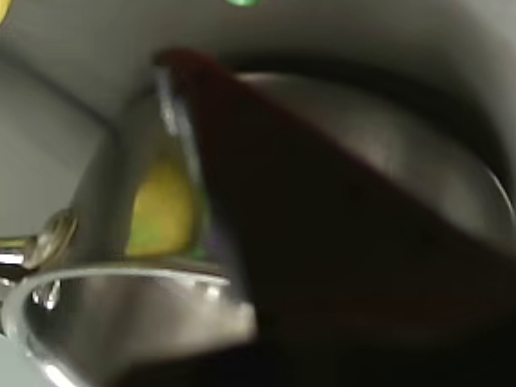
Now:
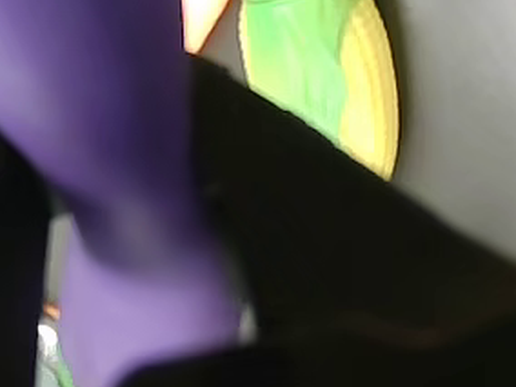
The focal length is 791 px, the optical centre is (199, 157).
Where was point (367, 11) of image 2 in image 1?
out of view
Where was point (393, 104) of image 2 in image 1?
out of view
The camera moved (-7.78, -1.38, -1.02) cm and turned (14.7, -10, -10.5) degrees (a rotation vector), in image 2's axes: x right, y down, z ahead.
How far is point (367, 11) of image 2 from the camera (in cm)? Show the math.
In image 1: out of view, so can't triangulate
Depth ≈ 25.4 cm
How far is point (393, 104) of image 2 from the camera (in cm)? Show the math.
In image 1: out of view, so can't triangulate
Depth ≈ 26.8 cm
